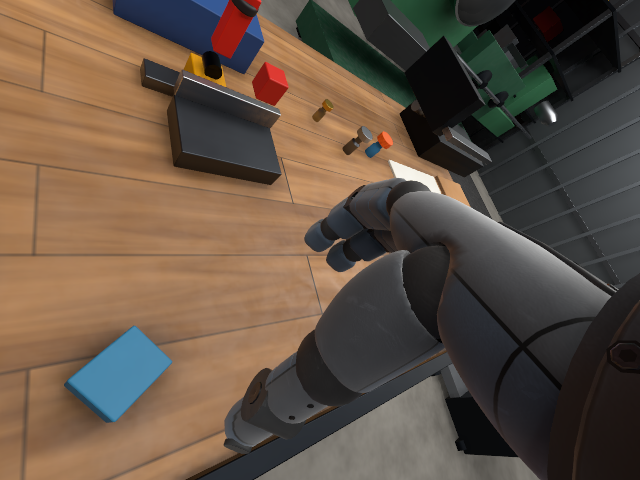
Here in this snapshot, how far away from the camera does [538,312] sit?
4.8 cm

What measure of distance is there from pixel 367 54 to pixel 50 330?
3.59 m

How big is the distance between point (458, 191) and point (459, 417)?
1.54 metres

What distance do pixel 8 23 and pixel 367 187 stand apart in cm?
48.9

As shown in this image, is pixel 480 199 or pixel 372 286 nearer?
pixel 372 286

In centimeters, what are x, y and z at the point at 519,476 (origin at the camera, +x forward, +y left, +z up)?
(220.7, -146.7, -173.9)

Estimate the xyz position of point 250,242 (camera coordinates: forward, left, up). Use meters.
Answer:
(0.441, 0.102, -0.004)

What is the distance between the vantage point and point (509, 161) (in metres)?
5.06

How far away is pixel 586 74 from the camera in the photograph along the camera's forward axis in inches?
172.60

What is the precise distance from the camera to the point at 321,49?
2.59 meters

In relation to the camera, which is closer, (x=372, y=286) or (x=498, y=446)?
(x=372, y=286)

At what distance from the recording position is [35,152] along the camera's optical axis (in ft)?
1.02

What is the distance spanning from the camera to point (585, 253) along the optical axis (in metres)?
4.32

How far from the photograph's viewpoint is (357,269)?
1.899 feet

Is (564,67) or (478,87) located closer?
(478,87)

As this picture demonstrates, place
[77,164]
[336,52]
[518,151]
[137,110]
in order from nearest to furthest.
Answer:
[77,164]
[137,110]
[336,52]
[518,151]

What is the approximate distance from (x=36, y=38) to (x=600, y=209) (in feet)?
18.95

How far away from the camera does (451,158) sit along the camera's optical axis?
1154 millimetres

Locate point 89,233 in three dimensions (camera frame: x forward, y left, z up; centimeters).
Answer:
(31.3, 24.0, 0.7)

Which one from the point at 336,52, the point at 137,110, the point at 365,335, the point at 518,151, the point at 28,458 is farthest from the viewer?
the point at 518,151

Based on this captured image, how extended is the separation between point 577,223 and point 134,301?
5.70 meters

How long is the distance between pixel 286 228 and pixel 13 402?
1.165ft

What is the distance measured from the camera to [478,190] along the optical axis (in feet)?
16.12
